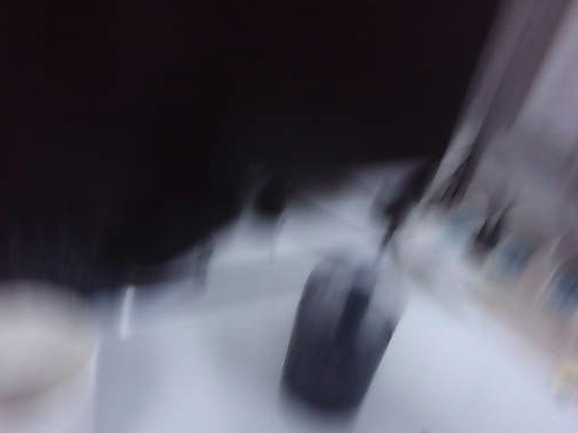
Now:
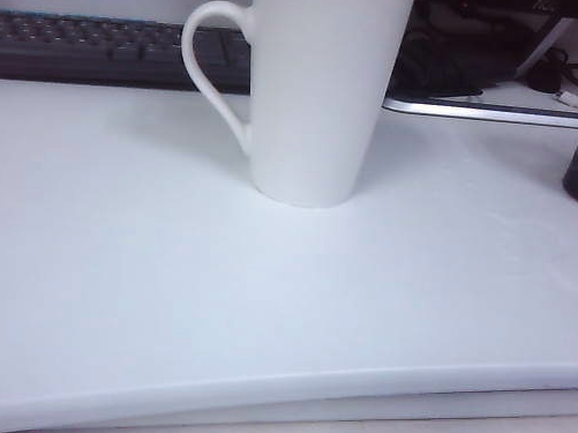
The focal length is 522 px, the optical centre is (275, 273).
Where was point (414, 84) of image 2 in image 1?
[143, 275]
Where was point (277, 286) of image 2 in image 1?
out of view
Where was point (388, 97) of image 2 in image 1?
[118, 300]
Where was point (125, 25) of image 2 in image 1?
out of view
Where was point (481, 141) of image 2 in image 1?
[213, 335]
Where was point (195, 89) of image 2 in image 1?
out of view
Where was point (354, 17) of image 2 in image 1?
[35, 425]
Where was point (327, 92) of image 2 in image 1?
out of view
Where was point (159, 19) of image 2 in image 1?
out of view
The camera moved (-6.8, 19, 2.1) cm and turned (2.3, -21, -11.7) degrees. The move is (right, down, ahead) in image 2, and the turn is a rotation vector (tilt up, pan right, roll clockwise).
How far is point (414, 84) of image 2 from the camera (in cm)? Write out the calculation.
Match in image 1: (143, 275)
Lens distortion: small
Without the rotation = (143, 275) rotated by (-2.3, 21, 11.7) degrees = (336, 289)
Parallax in y = 289 - 84 = 205 px
Pixels from centre = 289 - 273 = 16 px
Depth = (focal length · move down - pixels from centre · move ahead) / parallax = (522 · 19 - 16 · 2.1) / 205 = (9918 - 33.6) / 205 = 9884.4 / 205 = 48.2 cm
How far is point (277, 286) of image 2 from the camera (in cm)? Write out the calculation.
Match in image 1: out of view, so can't triangulate
Depth by eye ≈ 25.9 cm
